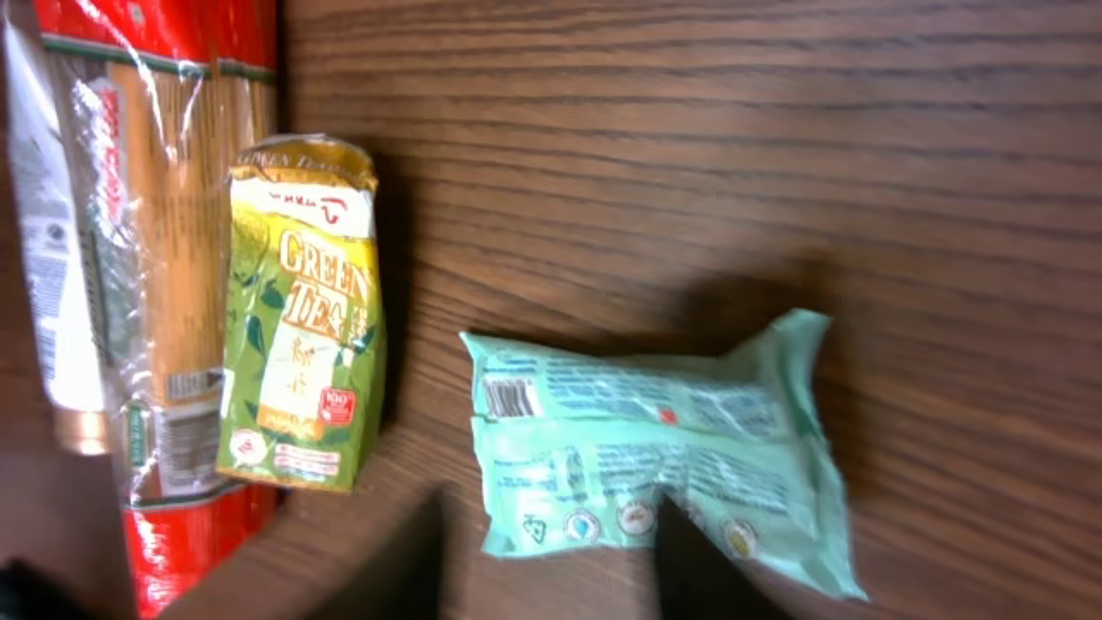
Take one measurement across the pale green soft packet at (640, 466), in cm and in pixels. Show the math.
True span ~ 11.3 cm
Opposite edges: (484, 478), (828, 453)
Span in pixels = sqrt((828 - 484)**2 + (478 - 453)**2) = 345 px
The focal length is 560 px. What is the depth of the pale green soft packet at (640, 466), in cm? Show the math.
Depth = focal length * true span / span in pixels = 560 * 11.3 / 345 = 18.3 cm
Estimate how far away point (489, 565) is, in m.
0.248
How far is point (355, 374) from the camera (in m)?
0.207
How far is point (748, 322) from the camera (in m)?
0.176
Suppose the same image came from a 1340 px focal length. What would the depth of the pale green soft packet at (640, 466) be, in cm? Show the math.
Depth = focal length * true span / span in pixels = 1340 * 11.3 / 345 = 43.9 cm
